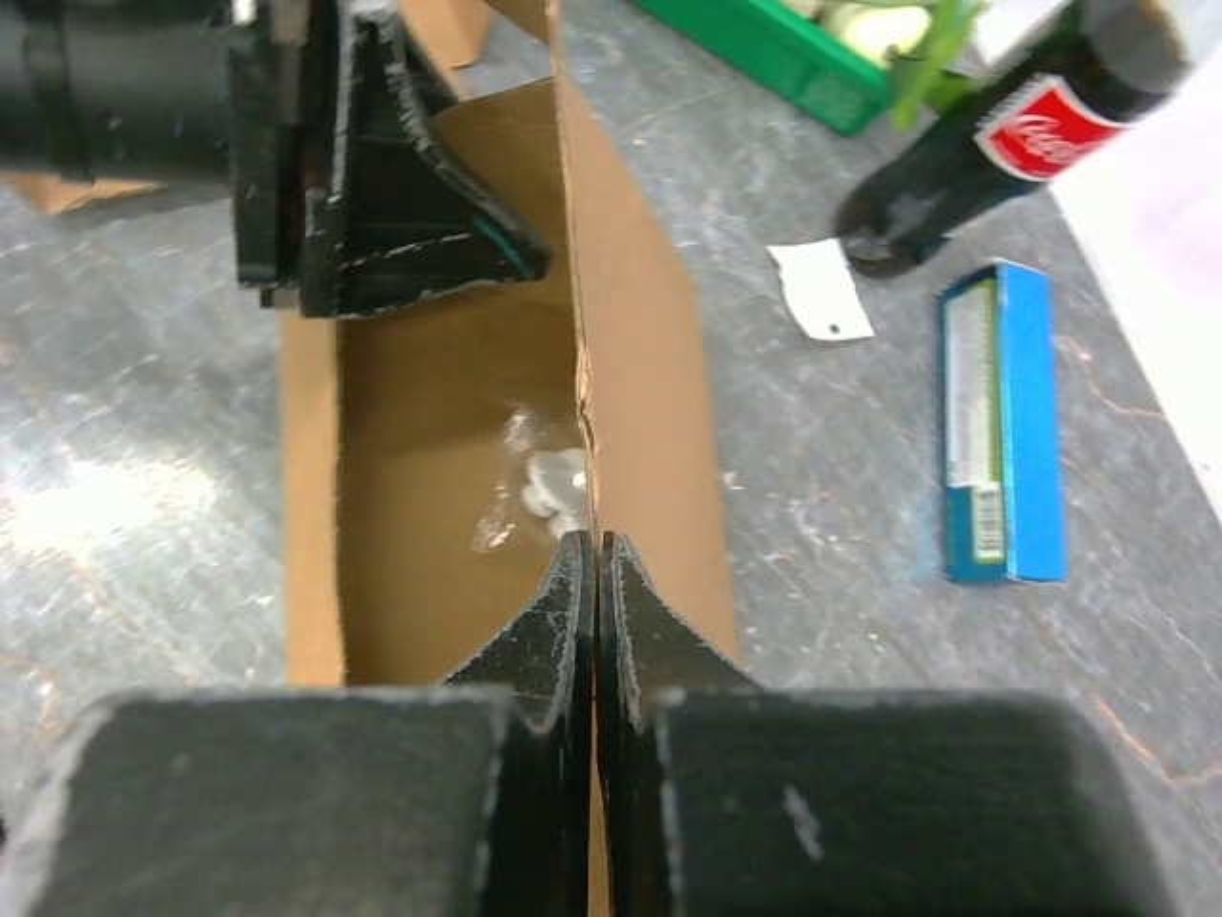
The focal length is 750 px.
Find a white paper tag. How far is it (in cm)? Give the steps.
Pixel: (816, 277)
Edge pixels: (802, 244), (839, 341)
Size in the image = sqrt((839 - 802)^2 + (341 - 244)^2) = 104 px
True size ≈ 6.6 cm
Depth = focal length * true size / size in the image = 750 * 6.6 / 104 = 47.6 cm
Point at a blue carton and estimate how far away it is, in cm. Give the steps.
Pixel: (999, 367)
Edge pixels: (998, 262), (1006, 577)
Size in the image = sqrt((1006 - 998)^2 + (577 - 262)^2) = 315 px
True size ≈ 18.5 cm
Depth = focal length * true size / size in the image = 750 * 18.5 / 315 = 44.0 cm
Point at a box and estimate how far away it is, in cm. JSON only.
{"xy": [396, 400], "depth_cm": 36.3}
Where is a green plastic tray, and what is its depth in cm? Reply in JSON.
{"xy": [757, 37], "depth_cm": 44.2}
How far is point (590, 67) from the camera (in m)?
0.45
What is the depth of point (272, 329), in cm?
37.3
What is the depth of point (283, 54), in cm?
16.1
